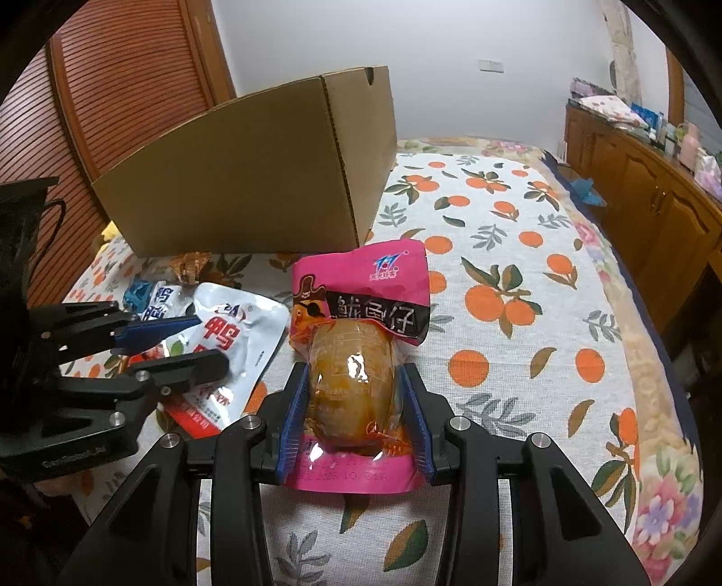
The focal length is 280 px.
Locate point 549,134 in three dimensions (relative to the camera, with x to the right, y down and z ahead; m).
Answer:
(1.469, -1.242, 1.429)

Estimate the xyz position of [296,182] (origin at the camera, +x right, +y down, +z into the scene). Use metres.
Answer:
(-0.036, -0.073, 0.161)

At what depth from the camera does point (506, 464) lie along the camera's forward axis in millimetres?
61

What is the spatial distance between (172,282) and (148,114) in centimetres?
103.6

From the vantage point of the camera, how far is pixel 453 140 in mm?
1135

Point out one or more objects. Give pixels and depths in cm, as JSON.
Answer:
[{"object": "pink squid snack pack", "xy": [356, 347], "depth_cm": 10.4}]

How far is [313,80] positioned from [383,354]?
0.448ft

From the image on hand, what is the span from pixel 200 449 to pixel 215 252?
0.689 ft

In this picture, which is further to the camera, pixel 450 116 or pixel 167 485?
pixel 450 116

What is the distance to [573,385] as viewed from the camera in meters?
0.10

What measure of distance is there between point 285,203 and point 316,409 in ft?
0.45

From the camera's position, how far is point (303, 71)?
151.7 centimetres

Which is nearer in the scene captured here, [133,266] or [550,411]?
[550,411]

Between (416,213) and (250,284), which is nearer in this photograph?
(250,284)

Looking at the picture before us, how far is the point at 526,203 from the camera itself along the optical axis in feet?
0.70

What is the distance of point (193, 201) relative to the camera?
0.620 feet

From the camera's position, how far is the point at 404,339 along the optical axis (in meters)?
0.12

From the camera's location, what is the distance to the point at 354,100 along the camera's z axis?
153mm
